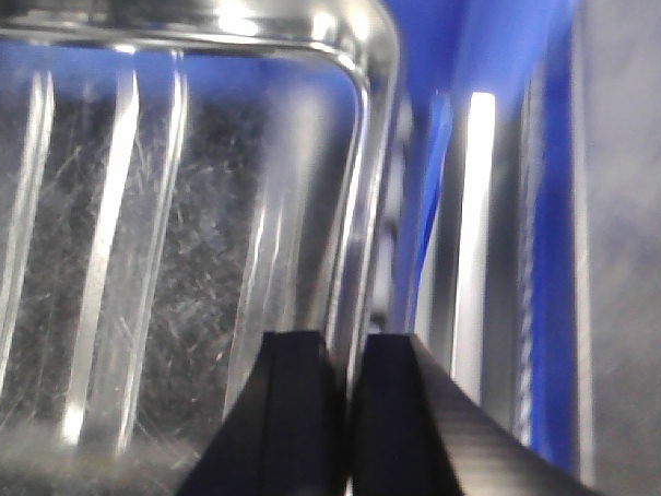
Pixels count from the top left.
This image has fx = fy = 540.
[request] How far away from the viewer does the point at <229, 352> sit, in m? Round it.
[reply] 0.20 m or so.
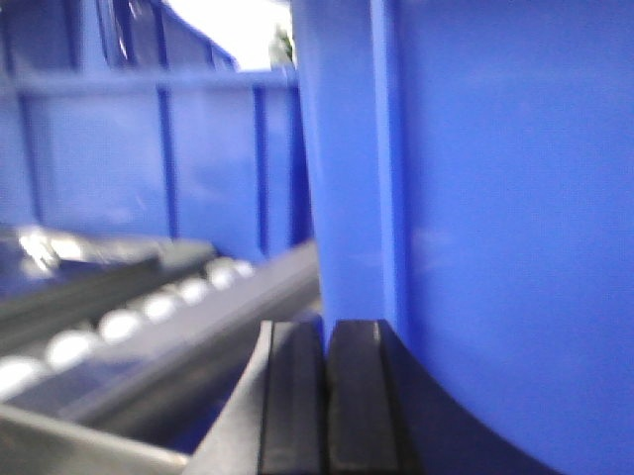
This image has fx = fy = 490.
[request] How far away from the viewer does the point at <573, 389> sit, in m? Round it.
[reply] 0.14 m or so.
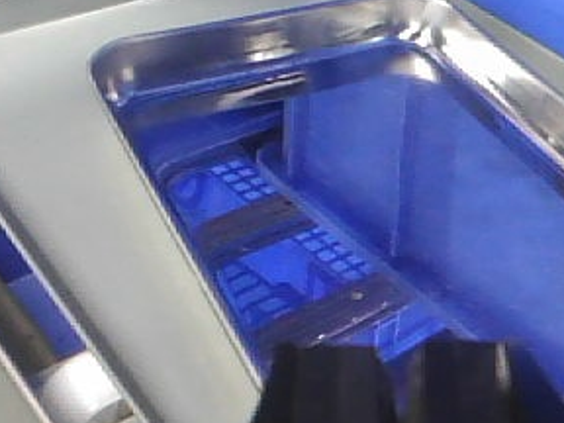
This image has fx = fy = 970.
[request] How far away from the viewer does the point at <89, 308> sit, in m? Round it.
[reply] 0.32 m or so.
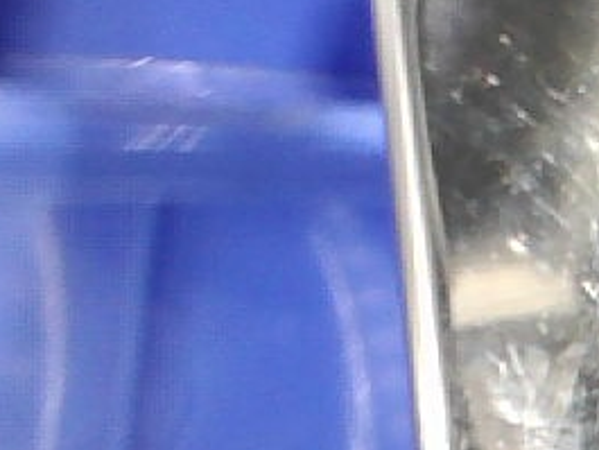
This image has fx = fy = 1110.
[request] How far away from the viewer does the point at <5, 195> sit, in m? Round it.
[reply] 0.22 m or so.
